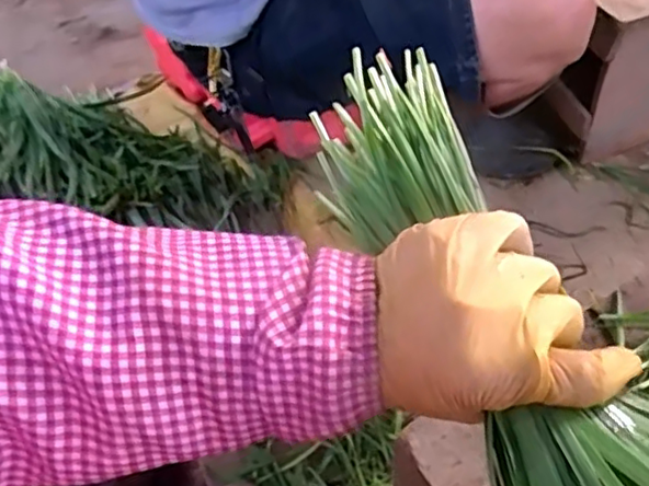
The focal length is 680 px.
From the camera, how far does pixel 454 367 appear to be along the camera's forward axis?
0.25m

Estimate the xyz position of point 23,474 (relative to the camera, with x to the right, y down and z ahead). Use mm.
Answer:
(-129, 102, 317)

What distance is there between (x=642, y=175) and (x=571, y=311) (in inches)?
32.98

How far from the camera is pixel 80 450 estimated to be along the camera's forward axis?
12.01 inches

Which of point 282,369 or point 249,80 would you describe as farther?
point 249,80

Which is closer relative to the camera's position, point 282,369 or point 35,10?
point 282,369

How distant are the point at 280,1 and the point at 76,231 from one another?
1.838ft

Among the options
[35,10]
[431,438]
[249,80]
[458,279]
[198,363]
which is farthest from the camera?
[35,10]

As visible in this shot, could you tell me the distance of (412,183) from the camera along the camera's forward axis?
13.01 inches

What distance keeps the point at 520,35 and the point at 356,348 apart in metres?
0.47

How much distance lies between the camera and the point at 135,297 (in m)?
0.29

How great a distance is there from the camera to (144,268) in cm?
29.9

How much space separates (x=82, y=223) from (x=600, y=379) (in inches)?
8.94

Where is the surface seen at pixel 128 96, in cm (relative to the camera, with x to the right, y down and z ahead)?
(-29.3, -22.1, 115.4)

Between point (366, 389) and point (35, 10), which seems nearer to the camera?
point (366, 389)

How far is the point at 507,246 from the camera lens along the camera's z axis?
28.3 cm

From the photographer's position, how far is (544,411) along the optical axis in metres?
0.25

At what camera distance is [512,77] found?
2.282 feet

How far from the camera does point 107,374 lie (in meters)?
0.29

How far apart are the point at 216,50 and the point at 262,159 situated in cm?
22.8

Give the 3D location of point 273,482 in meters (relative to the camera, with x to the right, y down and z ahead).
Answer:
(-0.054, 0.262, 0.744)

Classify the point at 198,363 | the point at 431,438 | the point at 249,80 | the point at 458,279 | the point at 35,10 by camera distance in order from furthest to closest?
the point at 35,10 → the point at 249,80 → the point at 431,438 → the point at 198,363 → the point at 458,279
